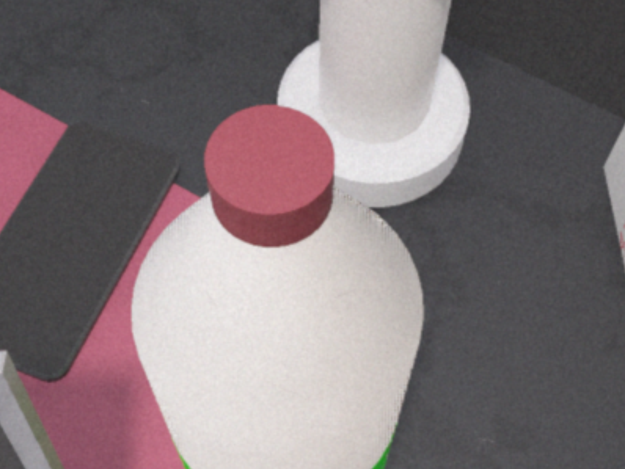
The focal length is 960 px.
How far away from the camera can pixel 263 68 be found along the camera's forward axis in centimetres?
62.7

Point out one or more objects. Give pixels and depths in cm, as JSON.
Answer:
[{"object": "phone", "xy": [63, 250], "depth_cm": 55.0}, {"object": "bottle", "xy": [278, 344], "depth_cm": 24.7}]

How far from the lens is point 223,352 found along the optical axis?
252 millimetres

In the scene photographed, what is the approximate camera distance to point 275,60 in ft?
2.067

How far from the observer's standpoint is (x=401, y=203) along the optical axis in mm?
572

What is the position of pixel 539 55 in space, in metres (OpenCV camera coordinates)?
(0.337, -0.265, 1.426)

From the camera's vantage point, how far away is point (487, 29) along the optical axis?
145.0 cm

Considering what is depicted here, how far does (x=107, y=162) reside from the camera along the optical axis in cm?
58.0

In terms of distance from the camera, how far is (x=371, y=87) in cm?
51.1

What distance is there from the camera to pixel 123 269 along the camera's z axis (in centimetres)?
54.7
